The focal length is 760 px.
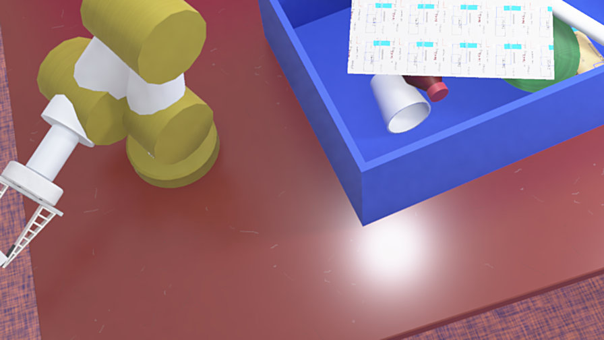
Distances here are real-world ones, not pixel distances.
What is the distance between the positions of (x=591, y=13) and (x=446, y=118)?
0.327 metres

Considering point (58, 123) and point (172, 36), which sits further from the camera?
point (58, 123)

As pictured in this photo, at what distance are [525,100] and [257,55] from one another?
1.577ft

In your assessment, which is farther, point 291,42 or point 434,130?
point 434,130

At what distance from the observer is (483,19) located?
3.697 ft

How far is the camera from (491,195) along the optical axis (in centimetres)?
113.2

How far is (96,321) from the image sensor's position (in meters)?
1.087

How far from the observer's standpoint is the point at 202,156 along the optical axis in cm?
116.5

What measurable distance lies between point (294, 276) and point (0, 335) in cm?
127.9

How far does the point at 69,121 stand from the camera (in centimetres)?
104.7

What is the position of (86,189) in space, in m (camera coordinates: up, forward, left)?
(-0.031, 1.193, 0.340)

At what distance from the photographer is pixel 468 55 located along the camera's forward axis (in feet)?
3.644

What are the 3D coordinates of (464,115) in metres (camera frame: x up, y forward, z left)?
(0.087, 1.201, -0.258)

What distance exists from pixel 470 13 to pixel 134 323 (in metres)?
0.671

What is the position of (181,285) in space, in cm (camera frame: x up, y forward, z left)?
(-16.9, 110.3, 17.6)

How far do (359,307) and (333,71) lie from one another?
1.346ft

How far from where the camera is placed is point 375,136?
1.195 metres

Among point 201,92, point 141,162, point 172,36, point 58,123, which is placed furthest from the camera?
point 201,92

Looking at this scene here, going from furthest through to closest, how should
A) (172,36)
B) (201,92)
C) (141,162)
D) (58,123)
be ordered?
(201,92) > (141,162) > (58,123) > (172,36)

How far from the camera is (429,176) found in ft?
3.519

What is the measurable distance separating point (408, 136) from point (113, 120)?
45.1cm

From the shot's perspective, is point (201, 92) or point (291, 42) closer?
point (291, 42)

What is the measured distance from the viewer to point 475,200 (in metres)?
1.131
